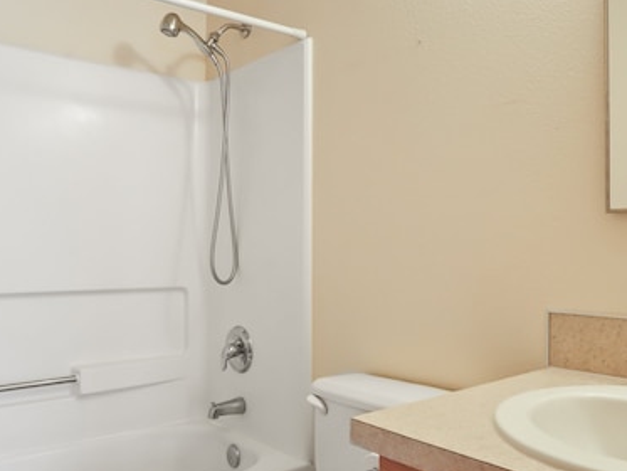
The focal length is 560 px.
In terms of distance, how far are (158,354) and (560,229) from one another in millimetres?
1698

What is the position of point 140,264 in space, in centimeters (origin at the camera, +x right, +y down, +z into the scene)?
(-67, 12, 228)

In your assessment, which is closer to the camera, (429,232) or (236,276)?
(429,232)

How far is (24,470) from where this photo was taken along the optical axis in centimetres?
197

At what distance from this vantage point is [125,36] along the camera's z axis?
2323mm

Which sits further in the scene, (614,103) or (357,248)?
(357,248)

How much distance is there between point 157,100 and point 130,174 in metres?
0.33

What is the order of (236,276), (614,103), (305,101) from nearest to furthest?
(614,103) → (305,101) → (236,276)

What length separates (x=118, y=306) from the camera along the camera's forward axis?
2234 millimetres

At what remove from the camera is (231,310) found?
227 centimetres

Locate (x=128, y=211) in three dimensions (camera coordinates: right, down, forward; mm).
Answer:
(-713, -95, 2265)

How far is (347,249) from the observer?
1.75 metres

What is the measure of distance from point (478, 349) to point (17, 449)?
64.5 inches

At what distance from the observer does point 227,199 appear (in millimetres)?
2299

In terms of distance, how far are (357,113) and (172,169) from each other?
0.98 metres

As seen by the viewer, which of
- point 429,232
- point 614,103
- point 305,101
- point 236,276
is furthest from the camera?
point 236,276

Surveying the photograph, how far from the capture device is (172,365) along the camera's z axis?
7.62ft

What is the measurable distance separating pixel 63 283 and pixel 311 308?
0.92 metres

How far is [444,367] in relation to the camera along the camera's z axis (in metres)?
1.42

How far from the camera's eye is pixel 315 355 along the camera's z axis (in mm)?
1889

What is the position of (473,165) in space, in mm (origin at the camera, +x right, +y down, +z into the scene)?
(394, -171, 1344)

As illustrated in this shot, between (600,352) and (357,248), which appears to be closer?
(600,352)

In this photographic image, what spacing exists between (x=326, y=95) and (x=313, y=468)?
3.98 feet
